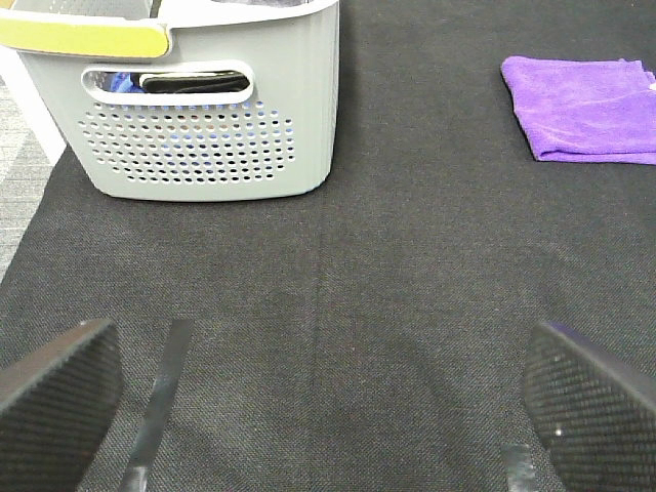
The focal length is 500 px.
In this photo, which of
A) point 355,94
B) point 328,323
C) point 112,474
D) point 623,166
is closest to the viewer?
point 112,474

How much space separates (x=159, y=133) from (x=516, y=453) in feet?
1.114

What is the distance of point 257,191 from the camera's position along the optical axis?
45.6 centimetres

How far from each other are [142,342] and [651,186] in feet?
1.497

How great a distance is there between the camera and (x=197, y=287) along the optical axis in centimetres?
41.4

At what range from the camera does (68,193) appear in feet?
1.610

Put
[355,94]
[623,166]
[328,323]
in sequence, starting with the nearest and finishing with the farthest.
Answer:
1. [328,323]
2. [623,166]
3. [355,94]

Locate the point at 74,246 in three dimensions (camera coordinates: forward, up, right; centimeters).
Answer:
(44.7, -2.0, -22.1)

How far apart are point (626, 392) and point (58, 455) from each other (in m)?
0.096

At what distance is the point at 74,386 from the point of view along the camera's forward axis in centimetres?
9.3

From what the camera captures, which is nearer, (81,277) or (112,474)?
(112,474)

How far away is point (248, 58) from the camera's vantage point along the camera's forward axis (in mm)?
345

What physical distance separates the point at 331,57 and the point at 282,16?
0.207 ft

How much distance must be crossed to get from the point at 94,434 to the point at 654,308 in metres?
0.407

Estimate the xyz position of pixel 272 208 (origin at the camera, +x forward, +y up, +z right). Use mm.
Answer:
(464, 14, -50)

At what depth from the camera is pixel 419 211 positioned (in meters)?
0.454

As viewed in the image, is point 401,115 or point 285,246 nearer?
point 285,246

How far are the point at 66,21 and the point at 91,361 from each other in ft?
0.988

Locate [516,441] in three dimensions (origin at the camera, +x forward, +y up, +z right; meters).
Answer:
(0.327, -0.139, 0.122)

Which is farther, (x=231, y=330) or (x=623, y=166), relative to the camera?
(x=623, y=166)

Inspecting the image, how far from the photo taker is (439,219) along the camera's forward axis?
447mm

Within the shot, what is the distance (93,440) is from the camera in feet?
0.331

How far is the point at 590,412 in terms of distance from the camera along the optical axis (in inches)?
3.48
